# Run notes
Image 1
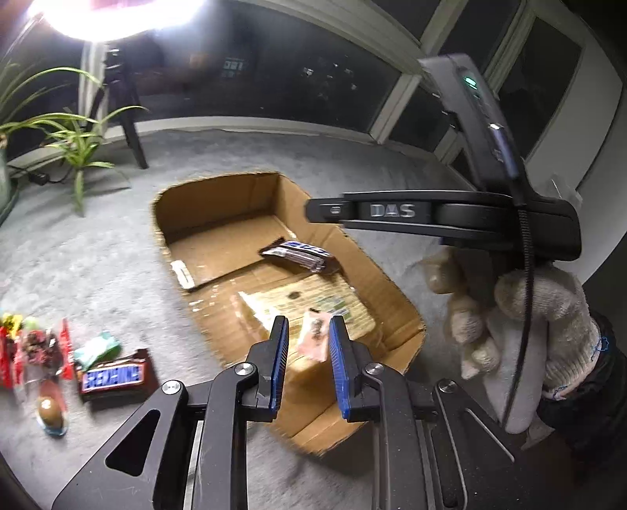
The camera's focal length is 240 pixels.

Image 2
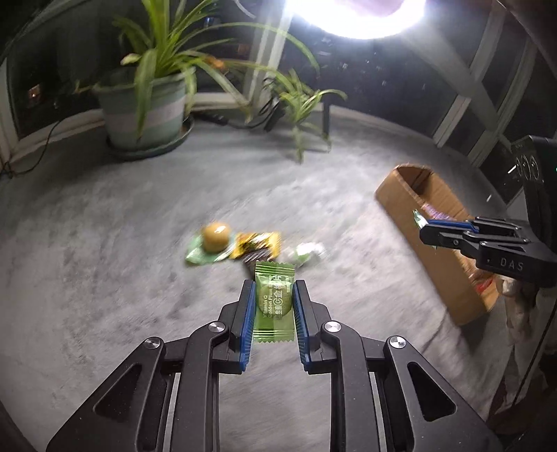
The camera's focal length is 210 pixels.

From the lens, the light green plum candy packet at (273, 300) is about 11.8 cm away.
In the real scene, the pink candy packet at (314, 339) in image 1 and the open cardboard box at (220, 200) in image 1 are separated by 19.1 cm, point to point.
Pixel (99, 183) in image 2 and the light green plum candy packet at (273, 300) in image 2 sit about 27.4 cm from each other.
